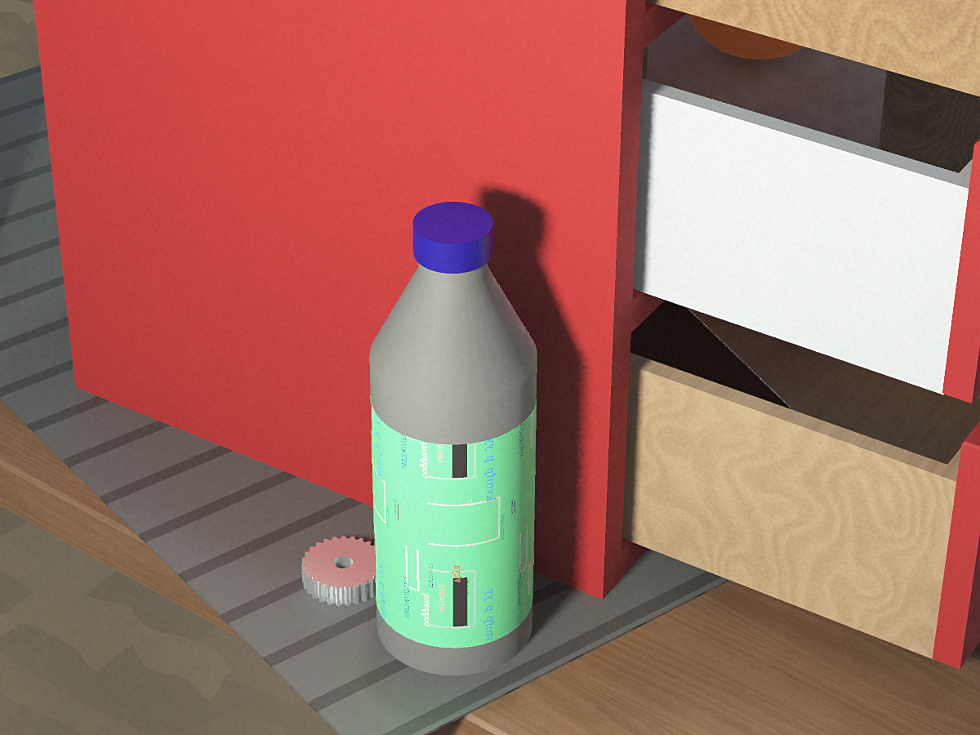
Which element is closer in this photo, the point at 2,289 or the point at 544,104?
the point at 544,104

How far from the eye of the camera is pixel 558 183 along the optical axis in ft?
3.251

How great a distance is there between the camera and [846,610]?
105.3cm

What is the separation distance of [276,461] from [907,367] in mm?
319

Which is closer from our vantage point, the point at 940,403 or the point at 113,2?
the point at 113,2

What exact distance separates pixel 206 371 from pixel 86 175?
0.102 m

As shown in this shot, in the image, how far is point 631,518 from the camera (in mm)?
1094

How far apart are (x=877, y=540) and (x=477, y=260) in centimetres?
20.2

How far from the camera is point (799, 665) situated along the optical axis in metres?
1.061

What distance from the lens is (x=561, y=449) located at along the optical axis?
1061 mm

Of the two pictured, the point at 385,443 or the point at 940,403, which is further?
the point at 940,403

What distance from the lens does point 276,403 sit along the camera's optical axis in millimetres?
1144

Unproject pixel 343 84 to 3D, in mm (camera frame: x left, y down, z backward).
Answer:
(58, -112, -1026)

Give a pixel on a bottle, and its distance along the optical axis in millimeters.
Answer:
[453, 456], 989 millimeters

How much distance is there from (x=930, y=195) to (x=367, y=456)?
12.10 inches

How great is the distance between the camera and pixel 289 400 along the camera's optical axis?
44.81 inches

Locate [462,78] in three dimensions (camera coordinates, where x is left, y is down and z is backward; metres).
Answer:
(0.010, -0.110, -0.991)

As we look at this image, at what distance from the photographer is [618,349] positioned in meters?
1.024
